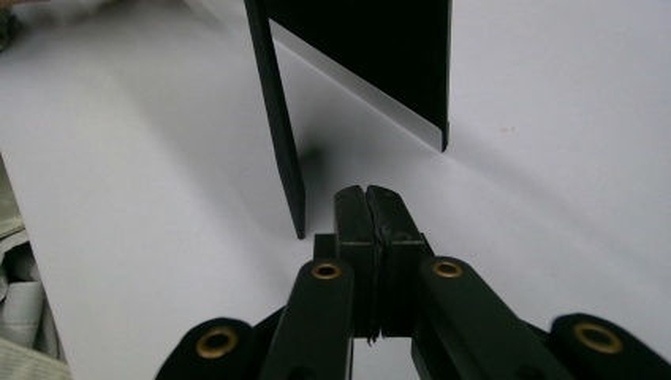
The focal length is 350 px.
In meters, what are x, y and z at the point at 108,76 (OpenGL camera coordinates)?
(-0.168, 0.084, -0.253)

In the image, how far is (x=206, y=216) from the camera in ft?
0.62

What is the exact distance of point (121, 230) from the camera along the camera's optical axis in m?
0.19

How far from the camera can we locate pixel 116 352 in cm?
16.2

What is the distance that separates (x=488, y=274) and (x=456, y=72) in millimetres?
129

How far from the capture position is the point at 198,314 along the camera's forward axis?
0.17m

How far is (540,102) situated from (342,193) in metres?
0.16

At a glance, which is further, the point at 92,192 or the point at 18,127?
the point at 18,127

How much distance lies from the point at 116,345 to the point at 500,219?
0.20m

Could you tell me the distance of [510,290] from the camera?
0.512 feet

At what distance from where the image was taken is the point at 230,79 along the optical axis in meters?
0.24

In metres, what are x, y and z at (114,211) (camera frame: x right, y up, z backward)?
(-0.128, -0.012, -0.198)

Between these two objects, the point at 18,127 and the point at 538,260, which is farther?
the point at 18,127

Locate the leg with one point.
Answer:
(277, 119)

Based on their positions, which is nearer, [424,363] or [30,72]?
[424,363]

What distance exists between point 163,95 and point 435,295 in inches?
9.31

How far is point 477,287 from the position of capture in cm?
6.5

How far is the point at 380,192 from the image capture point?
108 millimetres
